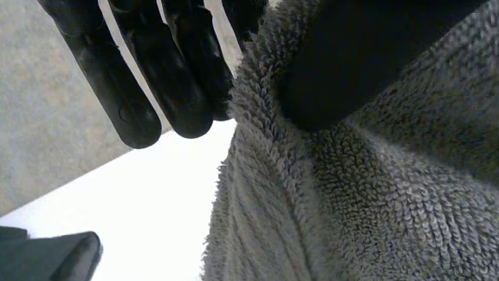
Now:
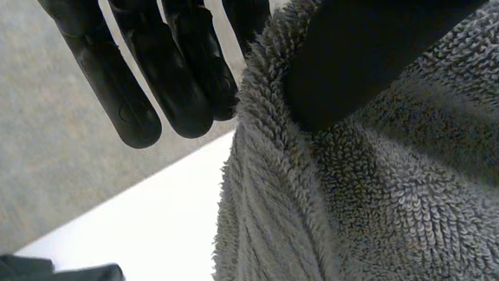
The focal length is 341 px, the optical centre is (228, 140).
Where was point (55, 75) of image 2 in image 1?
[35, 36]
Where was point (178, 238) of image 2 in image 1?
[161, 209]
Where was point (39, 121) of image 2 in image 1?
[16, 85]
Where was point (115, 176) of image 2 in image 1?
[98, 147]
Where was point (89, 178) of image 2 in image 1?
[70, 148]
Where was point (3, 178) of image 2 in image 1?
out of view
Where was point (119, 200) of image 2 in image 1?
[101, 172]
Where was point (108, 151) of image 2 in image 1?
[91, 120]
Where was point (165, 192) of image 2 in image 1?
[150, 164]
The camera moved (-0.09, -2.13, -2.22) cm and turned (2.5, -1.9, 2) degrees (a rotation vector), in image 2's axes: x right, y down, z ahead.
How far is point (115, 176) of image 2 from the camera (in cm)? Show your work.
Same point in image 1: (98, 147)
Lens distortion: small
Corrected for the turn = (98, 147) rotated by (-2.5, 1.9, -2) degrees = (111, 166)
Shift in y = 166 - 176 = -10 px
Pixels from centre = 166 - 140 = 26 px
Depth = (focal length × move down - pixels from centre × move ahead) / shift = (341 × (-2.13) - 26 × (-2.22)) / (-10) = (-726.33 - (-57.72)) / (-10) = -668.61 / (-10) = 66.9 cm
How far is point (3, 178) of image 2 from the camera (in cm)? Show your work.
Same point in image 1: out of view, so can't triangulate
Estimated depth ≈ 59.9 cm
